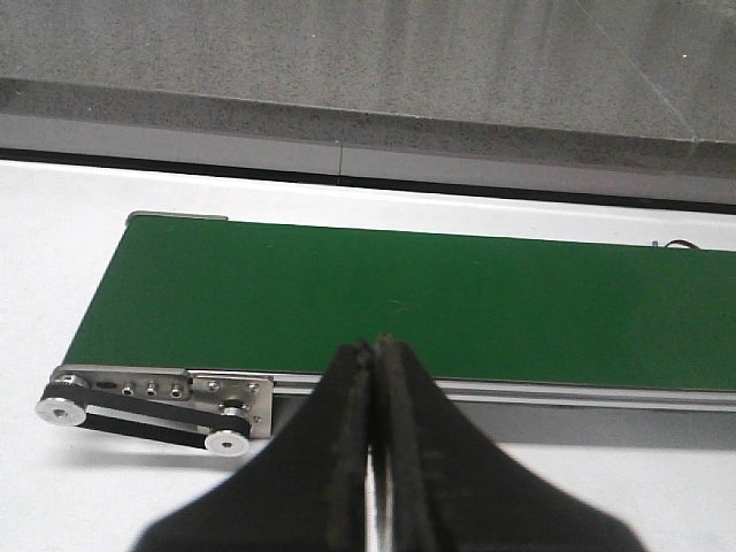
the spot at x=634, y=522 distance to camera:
14.9 in
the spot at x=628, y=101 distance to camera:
26.1 in
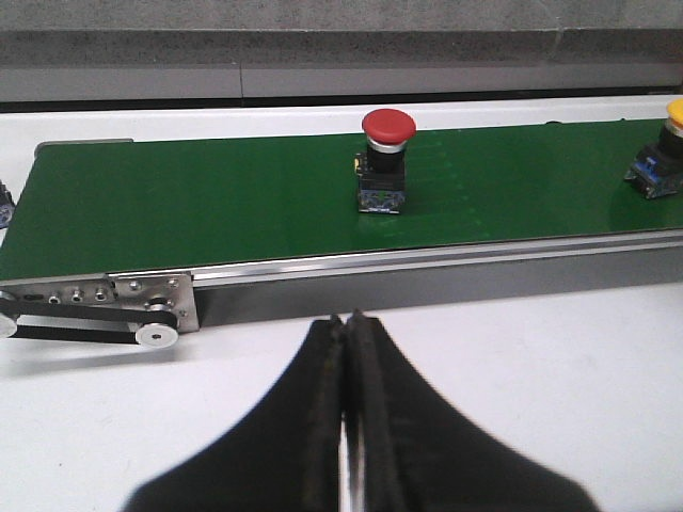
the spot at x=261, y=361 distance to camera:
15.3 in
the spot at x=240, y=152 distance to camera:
17.9 in
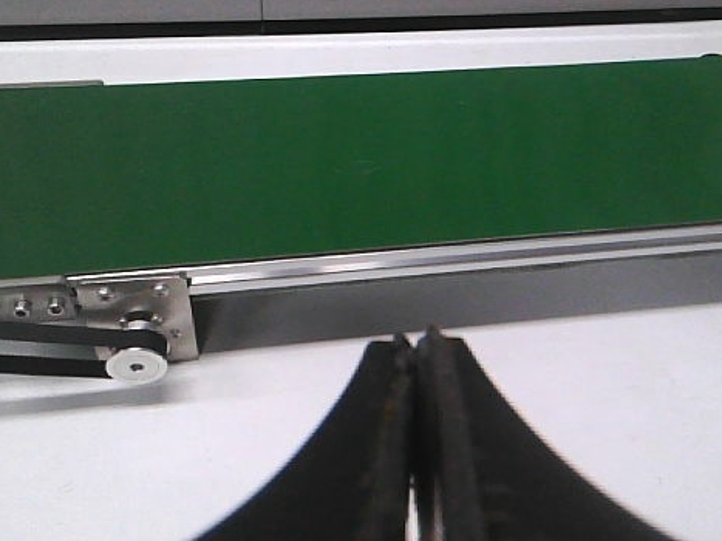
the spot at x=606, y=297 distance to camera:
17.7 in
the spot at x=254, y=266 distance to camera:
14.7 in
